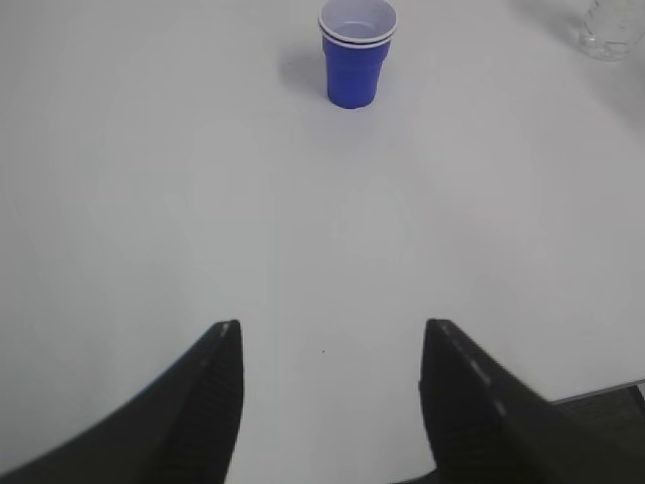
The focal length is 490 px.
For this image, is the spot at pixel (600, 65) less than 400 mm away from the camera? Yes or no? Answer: No
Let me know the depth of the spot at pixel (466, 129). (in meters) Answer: 0.491 m
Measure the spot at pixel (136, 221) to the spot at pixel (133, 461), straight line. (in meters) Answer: 0.381 m
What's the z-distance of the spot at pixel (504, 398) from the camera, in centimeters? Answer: 8.2 cm
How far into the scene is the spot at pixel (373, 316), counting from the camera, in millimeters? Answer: 377 mm
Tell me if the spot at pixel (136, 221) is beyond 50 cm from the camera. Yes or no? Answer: No
